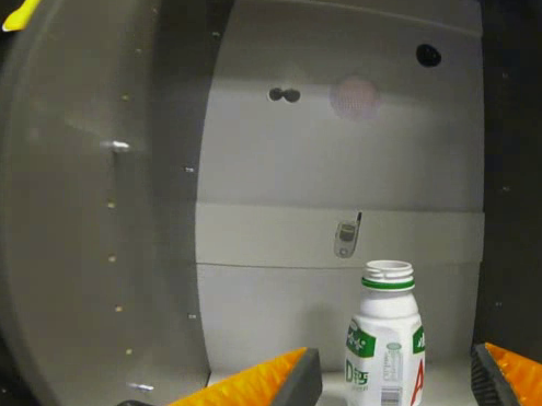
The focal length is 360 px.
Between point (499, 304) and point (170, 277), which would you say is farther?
point (499, 304)

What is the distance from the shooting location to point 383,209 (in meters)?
0.394

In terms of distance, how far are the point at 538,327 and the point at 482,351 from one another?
24.9 centimetres

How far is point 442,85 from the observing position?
0.396 m

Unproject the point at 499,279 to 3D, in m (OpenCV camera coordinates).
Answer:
(0.265, 0.111, 0.345)

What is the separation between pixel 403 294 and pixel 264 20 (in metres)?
0.401

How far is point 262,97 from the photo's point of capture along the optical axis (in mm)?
402

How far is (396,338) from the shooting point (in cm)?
23.0

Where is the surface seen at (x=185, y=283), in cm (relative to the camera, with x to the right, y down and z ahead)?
(-9.2, 9.2, 34.7)

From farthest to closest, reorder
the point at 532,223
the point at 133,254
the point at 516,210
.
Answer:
the point at 516,210 > the point at 532,223 > the point at 133,254

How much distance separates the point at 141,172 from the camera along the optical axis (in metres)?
0.234

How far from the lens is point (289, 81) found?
40.2 cm

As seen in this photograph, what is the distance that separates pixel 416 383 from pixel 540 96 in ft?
1.153

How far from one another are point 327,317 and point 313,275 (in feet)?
0.208

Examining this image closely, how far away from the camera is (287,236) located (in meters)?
0.396

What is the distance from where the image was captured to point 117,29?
0.157 m

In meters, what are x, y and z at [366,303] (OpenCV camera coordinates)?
(0.067, 0.087, 0.248)

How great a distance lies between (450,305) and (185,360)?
1.083 feet

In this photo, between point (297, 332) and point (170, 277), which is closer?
point (170, 277)

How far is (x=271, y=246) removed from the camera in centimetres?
39.6

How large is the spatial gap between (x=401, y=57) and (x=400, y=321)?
0.366 metres

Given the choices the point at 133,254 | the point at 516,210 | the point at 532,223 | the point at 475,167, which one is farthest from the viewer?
the point at 475,167

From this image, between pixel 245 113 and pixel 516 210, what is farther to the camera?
pixel 245 113
